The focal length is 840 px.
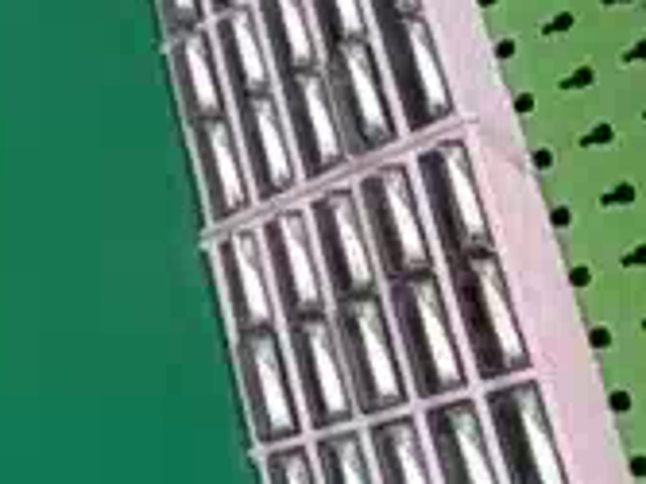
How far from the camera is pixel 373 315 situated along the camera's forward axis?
552mm

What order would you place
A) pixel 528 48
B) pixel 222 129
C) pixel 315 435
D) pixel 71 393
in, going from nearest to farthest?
1. pixel 71 393
2. pixel 315 435
3. pixel 222 129
4. pixel 528 48

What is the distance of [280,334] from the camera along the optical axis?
1.934 ft

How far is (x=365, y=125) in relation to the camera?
571mm

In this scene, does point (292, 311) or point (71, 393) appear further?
point (292, 311)

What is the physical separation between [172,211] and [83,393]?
0.560 ft

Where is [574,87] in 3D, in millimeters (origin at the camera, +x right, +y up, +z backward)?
(197, 121, -673)

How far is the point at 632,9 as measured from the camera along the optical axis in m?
0.658

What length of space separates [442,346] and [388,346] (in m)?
0.038

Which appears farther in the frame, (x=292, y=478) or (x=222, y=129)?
(x=222, y=129)

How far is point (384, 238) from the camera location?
562 millimetres

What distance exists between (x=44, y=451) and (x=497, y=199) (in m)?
0.316

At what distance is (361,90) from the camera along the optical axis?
0.574m

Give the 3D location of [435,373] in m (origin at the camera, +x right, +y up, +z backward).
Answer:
(0.071, -0.084, -0.530)

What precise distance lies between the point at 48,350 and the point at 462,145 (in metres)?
0.289

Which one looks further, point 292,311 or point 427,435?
point 292,311

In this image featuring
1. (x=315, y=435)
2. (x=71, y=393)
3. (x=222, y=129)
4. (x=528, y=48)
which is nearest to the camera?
(x=71, y=393)

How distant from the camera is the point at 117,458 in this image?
50.9 centimetres

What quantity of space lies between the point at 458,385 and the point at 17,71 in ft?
1.173

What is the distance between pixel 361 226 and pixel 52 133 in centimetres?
21.9

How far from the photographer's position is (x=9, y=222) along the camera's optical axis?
20.38 inches

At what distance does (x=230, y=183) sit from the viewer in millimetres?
631

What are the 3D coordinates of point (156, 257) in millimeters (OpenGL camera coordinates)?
(-120, -12, -599)
